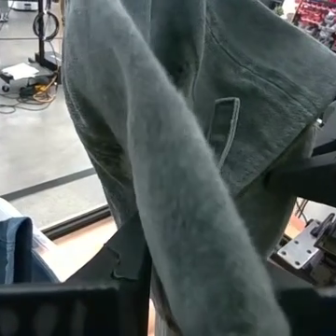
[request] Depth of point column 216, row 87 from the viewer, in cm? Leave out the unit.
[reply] 16.3
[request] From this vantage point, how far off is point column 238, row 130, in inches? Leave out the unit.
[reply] 6.6
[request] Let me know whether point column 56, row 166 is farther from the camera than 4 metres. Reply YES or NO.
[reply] NO.
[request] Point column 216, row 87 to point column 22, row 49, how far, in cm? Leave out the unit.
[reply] 439.0
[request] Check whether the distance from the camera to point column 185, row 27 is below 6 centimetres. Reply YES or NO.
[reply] NO.
